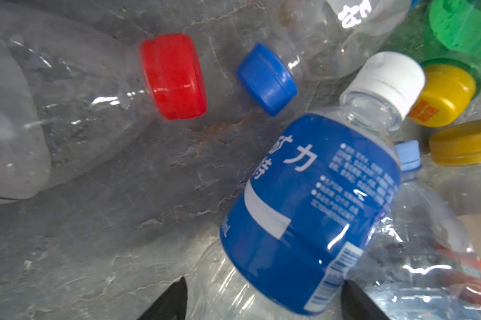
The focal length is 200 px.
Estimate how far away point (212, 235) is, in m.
0.137
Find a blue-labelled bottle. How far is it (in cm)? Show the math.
Position in the image: (266, 278)
Opposite edges: (248, 180), (362, 251)
Size in the image = √((362 − 248)² + (251 − 180)²) = 134 px
Physical size ≈ 5.4 cm
Distance from the camera = focal length × physical size ÷ size in the image = 200 × 5.4 ÷ 134 = 8.1 cm
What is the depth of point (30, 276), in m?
0.121
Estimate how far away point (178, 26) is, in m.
0.111
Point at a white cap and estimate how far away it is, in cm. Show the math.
Position in the image: (391, 76)
Opposite edges: (356, 75), (421, 90)
Size in the image = √((421 − 356)² + (90 − 75)²) = 67 px
Physical size ≈ 3.0 cm
Distance from the camera = focal length × physical size ÷ size in the image = 200 × 3.0 ÷ 67 = 9.0 cm
